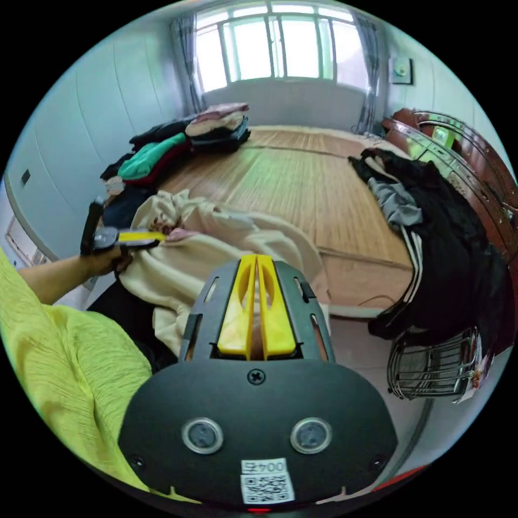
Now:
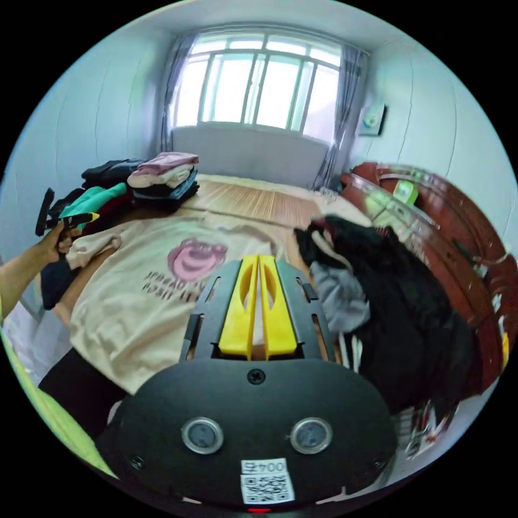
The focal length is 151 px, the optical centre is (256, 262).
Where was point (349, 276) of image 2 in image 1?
[401, 189]
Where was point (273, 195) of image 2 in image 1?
[321, 136]
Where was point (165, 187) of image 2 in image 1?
[226, 129]
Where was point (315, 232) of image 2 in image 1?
[368, 158]
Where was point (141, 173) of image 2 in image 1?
[199, 121]
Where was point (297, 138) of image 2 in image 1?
[332, 86]
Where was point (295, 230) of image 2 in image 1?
[350, 158]
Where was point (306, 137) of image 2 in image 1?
[341, 84]
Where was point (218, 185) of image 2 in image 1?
[265, 132]
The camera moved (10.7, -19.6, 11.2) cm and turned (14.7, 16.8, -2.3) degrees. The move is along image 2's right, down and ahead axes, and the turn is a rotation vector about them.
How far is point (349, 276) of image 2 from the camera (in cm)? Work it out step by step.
In image 1: (401, 189)
Lens distortion: too large to triangulate
Depth by eye ≈ 49.9 cm
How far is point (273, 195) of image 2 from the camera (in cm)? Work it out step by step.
In image 1: (321, 136)
Lens distortion: too large to triangulate
Depth by eye ≈ 115.3 cm
